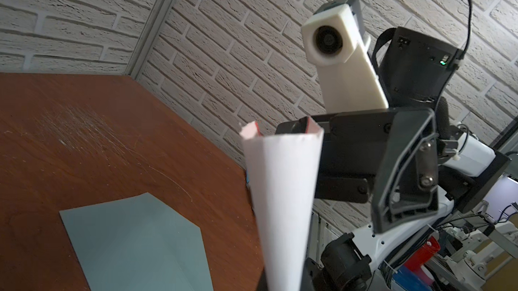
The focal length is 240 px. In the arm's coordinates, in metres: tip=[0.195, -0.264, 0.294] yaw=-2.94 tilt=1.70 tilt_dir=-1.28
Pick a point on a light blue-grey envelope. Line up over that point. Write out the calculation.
Light blue-grey envelope: at (138, 247)
Spot straight below the gripper: below the picture
Offset right in the picture ≈ -0.081 m
Offset up in the picture ≈ 0.230 m
Picture right, in the arm's axes = (cos(yaw), sin(yaw)) = (cos(-2.94), sin(-2.94)) = (-0.980, -0.200)
Picture up, in the arm's axes = (-sin(yaw), cos(yaw)) = (0.200, -0.980)
Move = offset right · picture right + offset up · picture up = -0.081 · (-0.980, -0.200) + 0.230 · (0.200, -0.980) = (0.125, -0.209) m
New position = tip + move = (0.195, -0.264) + (0.125, -0.209) = (0.320, -0.473) m
Length of the move = √(0.125² + (-0.209)²) = 0.244 m
Lined up already (within 0.02 m)? 0.244 ≥ 0.02, so no
